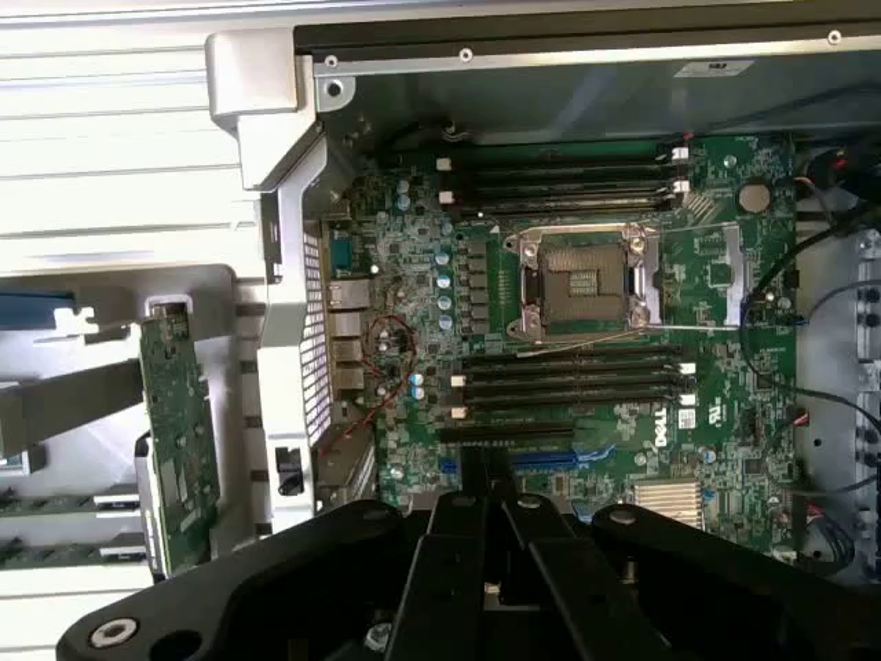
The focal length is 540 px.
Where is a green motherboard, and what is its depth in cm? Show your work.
Location: (647, 441)
Endpoints: (360, 349), (740, 347)
Size in the image = √((740 - 360)² + (349 - 347)²) = 380 px
Physical size ≈ 25.3 cm
Distance = focal length · physical size / size in the image = 540 · 25.3 / 380 = 36.0 cm
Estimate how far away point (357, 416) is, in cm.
36.1
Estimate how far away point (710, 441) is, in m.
0.364
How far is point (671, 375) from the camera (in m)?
0.355
